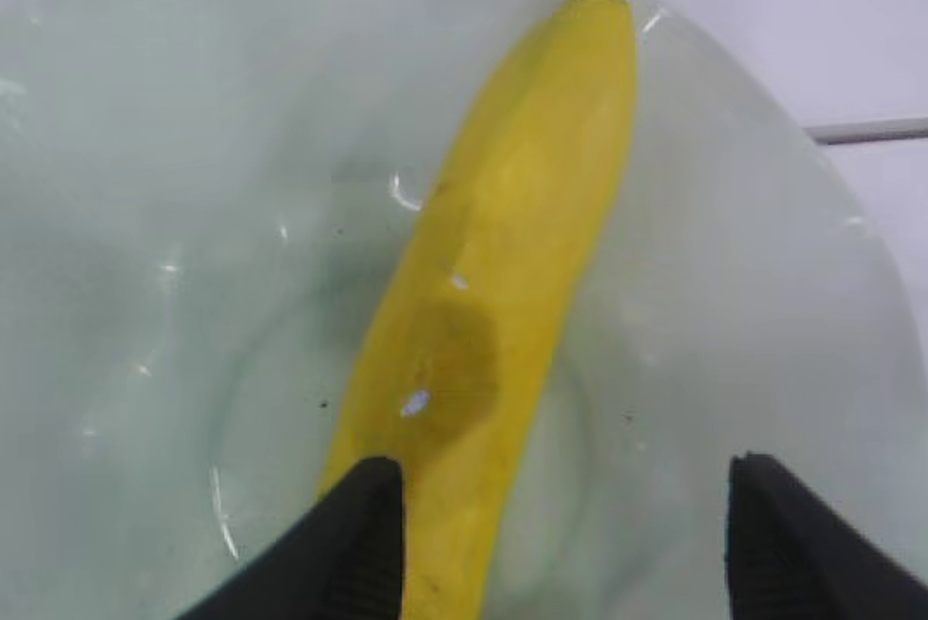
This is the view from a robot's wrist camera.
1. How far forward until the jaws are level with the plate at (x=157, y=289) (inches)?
Around 2.9 in to go.
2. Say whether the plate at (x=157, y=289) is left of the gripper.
yes
